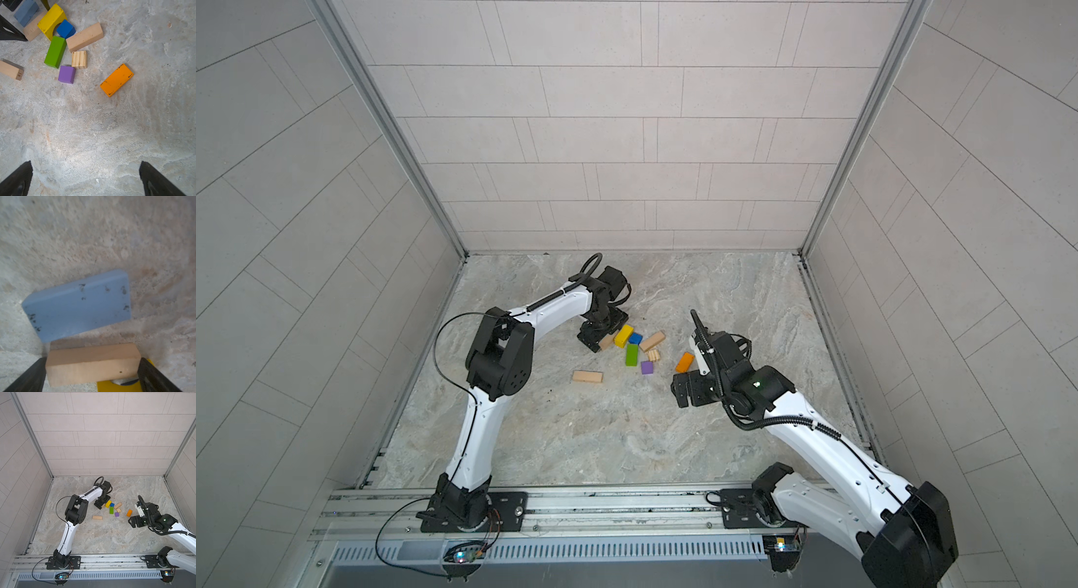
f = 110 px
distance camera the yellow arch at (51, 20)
The depth is 0.230 meters.
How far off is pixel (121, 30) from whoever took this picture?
Roughly 0.240 meters.
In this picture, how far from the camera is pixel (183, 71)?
0.216 meters, roughly.
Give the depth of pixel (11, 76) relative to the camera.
It's roughly 0.240 meters from the lens.
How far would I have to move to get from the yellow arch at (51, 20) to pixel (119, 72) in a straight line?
It comes to 0.174 meters.
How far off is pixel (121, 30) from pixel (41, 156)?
Best guess: 0.298 meters.
